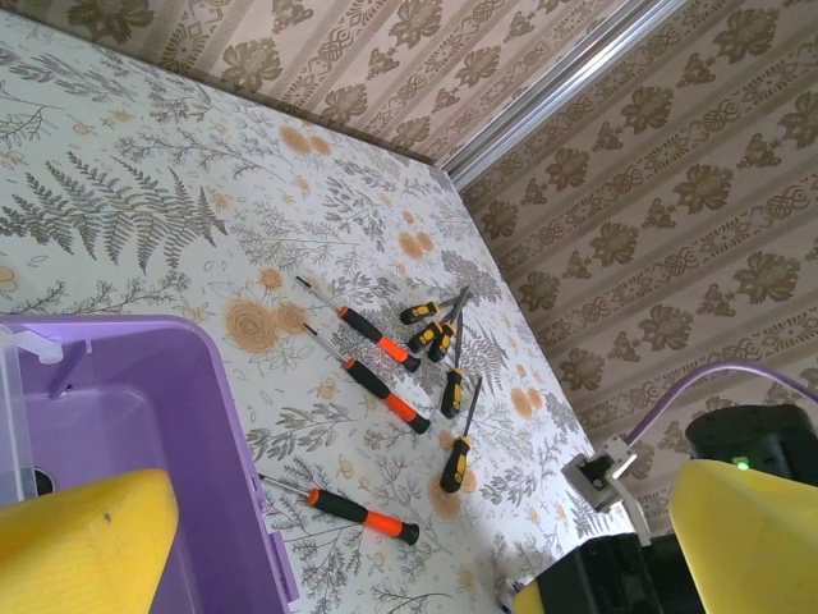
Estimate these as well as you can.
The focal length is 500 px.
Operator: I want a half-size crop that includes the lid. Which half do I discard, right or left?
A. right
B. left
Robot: A.
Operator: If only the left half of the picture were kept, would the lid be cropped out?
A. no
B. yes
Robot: A.
